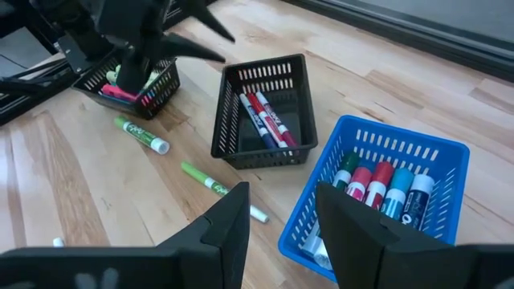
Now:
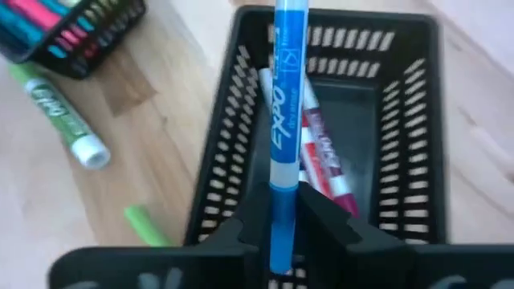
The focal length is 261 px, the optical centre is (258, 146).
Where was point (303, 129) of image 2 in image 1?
[262, 112]
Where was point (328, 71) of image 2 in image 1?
[272, 88]
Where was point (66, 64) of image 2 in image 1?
[144, 112]
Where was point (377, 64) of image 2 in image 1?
[291, 79]
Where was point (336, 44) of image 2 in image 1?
[269, 74]
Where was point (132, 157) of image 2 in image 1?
[180, 146]
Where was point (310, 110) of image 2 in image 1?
[264, 104]
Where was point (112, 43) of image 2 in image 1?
[164, 101]
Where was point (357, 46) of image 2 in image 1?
[279, 73]
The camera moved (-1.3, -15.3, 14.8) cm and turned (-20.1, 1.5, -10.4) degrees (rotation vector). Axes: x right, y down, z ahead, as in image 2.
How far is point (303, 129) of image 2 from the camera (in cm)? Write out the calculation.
In image 1: (262, 112)
Lens distortion: small
Without the rotation = (262, 112) rotated by (20.1, -1.5, 10.4) degrees = (271, 11)
Parallax in y = 11 − 129 = -118 px
Pixels from centre = 11 − 146 = -135 px
Depth = (focal length × move down − pixels from centre × move ahead) ÷ parallax = (261 × (-15.3) − (-135) × 14.8) ÷ (-118) = (-3993.3 − (-1998)) ÷ (-118) = -1995.3 ÷ (-118) = 16.9 cm
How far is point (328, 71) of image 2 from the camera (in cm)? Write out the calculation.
In image 1: (272, 88)
Lens distortion: small
Without the rotation = (272, 88) rotated by (20.1, -1.5, 10.4) degrees = (288, -17)
Parallax in y = -17 − 71 = -88 px
Pixels from centre = -17 − 146 = -163 px
Depth = (focal length × move down − pixels from centre × move ahead) ÷ parallax = (261 × (-15.3) − (-163) × 14.8) ÷ (-88) = (-3993.3 − (-2412.4)) ÷ (-88) = -1580.9 ÷ (-88) = 18.0 cm
